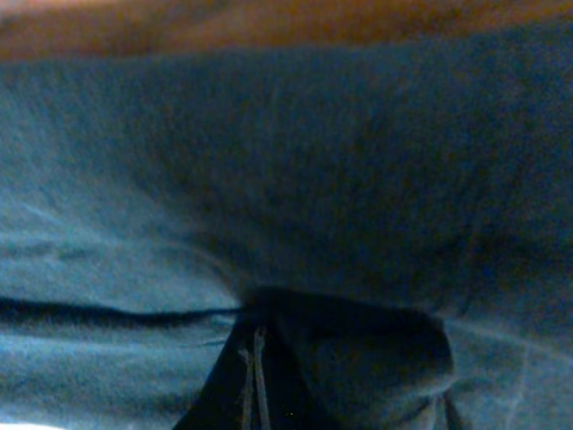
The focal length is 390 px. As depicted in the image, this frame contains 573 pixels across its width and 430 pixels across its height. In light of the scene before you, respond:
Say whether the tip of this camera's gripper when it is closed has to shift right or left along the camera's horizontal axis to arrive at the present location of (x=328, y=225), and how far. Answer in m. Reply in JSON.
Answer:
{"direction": "right", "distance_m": 0.018}

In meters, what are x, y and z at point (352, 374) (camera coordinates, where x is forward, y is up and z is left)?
(0.096, -0.039, -0.016)

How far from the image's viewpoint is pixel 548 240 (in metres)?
0.079

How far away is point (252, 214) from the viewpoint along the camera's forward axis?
0.081m

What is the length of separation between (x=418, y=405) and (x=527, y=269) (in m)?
0.044

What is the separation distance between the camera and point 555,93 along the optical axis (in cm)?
6.8

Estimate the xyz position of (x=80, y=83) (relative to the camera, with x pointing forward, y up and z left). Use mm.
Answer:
(71, 25, 40)

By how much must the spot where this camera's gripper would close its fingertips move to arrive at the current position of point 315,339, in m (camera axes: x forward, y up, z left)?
(0.002, 0.004, -0.016)

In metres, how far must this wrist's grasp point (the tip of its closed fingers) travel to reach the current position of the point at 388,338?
0.034

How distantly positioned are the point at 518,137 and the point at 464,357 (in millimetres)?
53

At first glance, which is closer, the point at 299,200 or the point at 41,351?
the point at 299,200

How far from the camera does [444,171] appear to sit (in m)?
0.075

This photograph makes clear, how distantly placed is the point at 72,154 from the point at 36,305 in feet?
0.165

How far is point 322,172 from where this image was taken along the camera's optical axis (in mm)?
75

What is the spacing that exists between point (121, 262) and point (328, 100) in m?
0.061

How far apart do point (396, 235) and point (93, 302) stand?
77 mm

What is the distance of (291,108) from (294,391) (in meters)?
0.050

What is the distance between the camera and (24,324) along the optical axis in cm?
10.1

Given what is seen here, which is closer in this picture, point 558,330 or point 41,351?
point 558,330

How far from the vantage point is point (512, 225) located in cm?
7.9

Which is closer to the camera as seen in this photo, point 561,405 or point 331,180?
point 331,180

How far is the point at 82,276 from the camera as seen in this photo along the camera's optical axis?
0.307 ft

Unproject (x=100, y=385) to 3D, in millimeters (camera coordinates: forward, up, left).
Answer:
(110, -51, 55)

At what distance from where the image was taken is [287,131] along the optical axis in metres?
0.072
